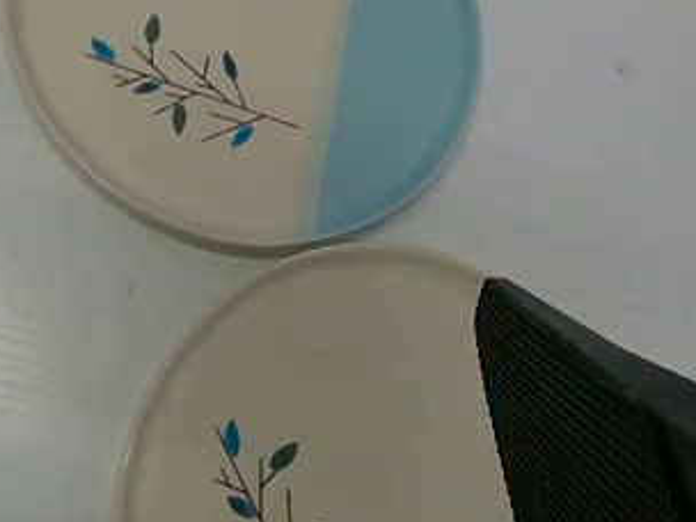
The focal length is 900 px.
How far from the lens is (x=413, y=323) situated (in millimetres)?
374

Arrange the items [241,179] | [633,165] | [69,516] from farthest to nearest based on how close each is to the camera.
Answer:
1. [633,165]
2. [241,179]
3. [69,516]

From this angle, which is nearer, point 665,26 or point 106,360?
point 106,360

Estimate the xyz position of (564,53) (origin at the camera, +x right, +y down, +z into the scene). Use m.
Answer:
(0.102, -0.099, 0.432)

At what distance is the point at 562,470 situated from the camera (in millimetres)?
115

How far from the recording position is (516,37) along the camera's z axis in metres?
0.424

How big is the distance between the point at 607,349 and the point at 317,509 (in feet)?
0.812

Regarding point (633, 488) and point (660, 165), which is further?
point (660, 165)

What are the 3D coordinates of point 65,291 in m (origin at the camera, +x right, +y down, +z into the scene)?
(-0.106, 0.012, 0.328)

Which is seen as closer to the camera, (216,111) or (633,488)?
(633,488)

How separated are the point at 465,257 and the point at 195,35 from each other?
14.8cm

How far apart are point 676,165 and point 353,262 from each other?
0.174 meters

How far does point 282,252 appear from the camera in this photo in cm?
36.2

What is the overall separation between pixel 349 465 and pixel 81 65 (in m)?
0.189

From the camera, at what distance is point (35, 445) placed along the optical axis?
1.030ft

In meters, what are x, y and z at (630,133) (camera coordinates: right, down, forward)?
(0.132, -0.061, 0.435)

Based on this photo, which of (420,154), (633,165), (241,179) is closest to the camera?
(241,179)

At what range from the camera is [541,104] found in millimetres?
421

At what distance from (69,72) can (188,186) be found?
67 millimetres

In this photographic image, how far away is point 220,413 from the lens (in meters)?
0.339

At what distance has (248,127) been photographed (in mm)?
366

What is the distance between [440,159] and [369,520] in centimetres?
15.1

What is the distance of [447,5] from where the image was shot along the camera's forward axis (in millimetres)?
410
